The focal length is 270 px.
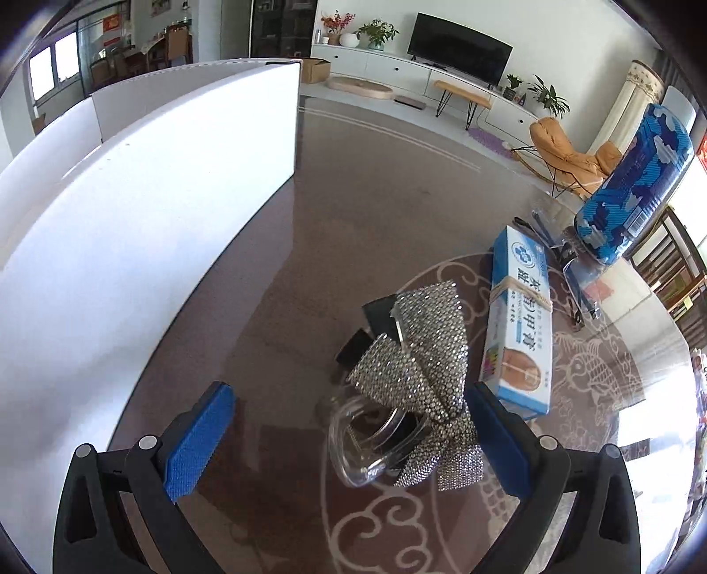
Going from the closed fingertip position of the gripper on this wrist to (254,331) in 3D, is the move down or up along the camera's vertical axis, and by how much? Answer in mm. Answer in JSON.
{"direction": "up", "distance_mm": 22}

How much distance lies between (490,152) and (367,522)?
214.8 cm

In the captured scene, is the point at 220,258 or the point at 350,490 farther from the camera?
the point at 220,258

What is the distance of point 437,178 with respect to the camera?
0.234 meters

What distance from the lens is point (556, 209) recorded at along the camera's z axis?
270mm

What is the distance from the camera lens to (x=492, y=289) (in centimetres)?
16.1

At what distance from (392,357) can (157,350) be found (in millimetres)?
117

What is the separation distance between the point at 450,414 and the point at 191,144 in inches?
5.90

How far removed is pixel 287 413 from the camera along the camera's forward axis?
0.370 feet

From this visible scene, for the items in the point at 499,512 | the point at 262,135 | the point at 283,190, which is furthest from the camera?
the point at 283,190

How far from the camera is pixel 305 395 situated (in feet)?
0.387

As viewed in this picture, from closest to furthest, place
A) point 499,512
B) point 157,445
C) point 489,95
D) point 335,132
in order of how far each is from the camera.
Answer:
point 157,445
point 499,512
point 335,132
point 489,95

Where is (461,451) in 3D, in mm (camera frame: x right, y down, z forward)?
(45, 58, 89)

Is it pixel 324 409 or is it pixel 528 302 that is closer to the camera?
pixel 324 409

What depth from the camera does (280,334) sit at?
13.2 cm

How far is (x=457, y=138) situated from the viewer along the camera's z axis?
5.126ft

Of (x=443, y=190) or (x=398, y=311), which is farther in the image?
(x=443, y=190)

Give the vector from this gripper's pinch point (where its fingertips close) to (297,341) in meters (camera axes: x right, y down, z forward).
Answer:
(-0.024, -0.017, 0.000)

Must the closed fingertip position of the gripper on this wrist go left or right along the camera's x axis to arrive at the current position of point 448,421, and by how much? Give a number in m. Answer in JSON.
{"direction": "right", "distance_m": 0.039}

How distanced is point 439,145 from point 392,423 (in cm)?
32.1

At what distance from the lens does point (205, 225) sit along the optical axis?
121 mm

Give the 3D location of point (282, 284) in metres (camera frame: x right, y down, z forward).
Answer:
(-0.036, -0.012, 0.146)

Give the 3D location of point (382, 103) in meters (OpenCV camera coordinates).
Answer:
(0.294, -1.639, 1.741)

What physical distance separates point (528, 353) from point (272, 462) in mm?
137

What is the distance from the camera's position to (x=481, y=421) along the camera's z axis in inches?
3.43

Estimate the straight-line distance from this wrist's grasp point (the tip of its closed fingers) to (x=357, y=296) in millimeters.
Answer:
44

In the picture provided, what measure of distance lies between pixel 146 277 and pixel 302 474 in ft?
0.353
